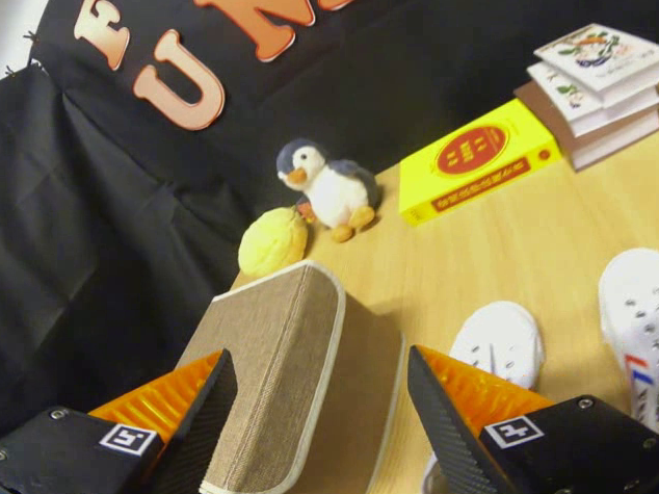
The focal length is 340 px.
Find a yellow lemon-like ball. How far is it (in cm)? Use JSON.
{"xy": [272, 241], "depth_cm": 67.6}
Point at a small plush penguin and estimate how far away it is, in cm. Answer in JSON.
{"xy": [327, 186], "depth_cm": 63.2}
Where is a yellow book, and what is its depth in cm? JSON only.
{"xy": [473, 160], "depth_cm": 50.1}
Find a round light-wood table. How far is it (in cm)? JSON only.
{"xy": [577, 243], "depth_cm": 30.4}
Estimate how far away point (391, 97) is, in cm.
71.7
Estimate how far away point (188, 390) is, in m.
0.102
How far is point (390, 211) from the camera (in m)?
0.638
